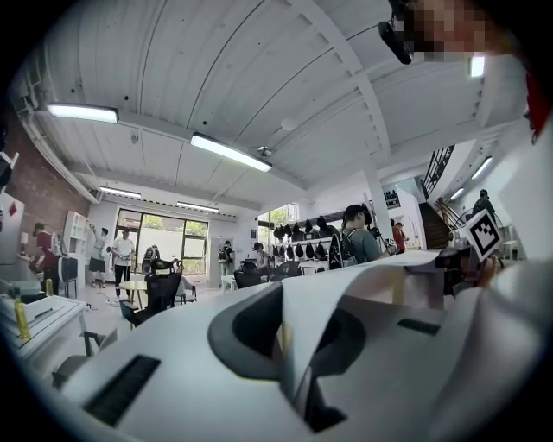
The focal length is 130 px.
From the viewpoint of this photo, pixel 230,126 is 1.495 m away.
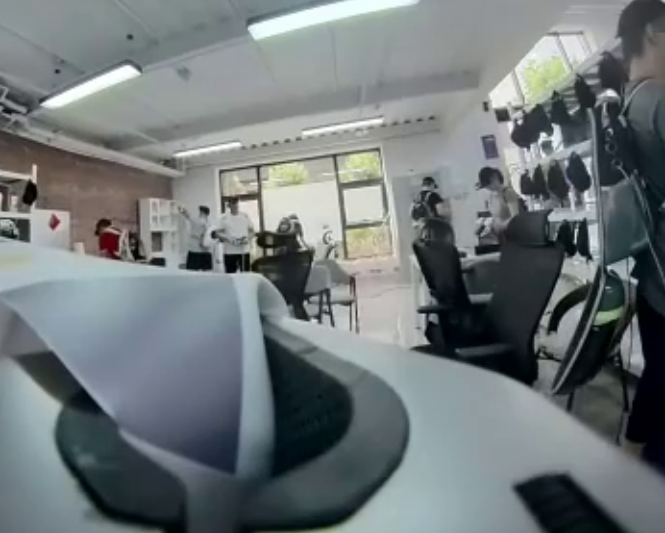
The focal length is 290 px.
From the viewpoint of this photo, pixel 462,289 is 1.708 m away.
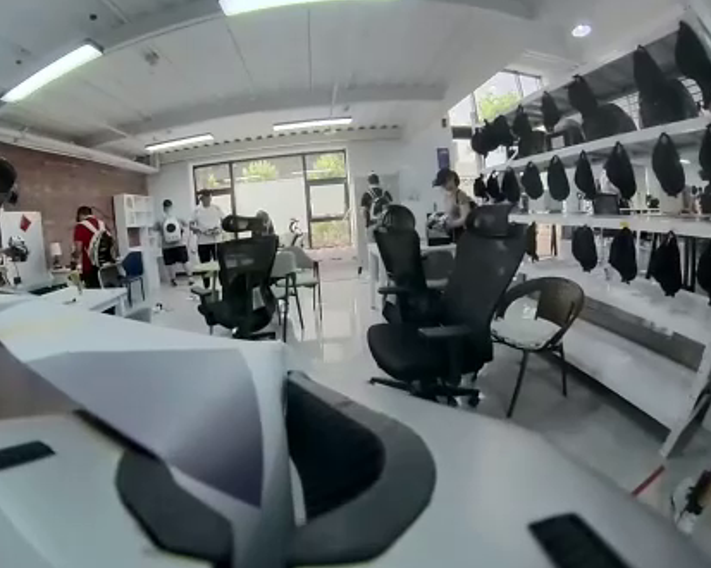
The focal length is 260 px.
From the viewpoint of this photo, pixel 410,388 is 1.519 m away.
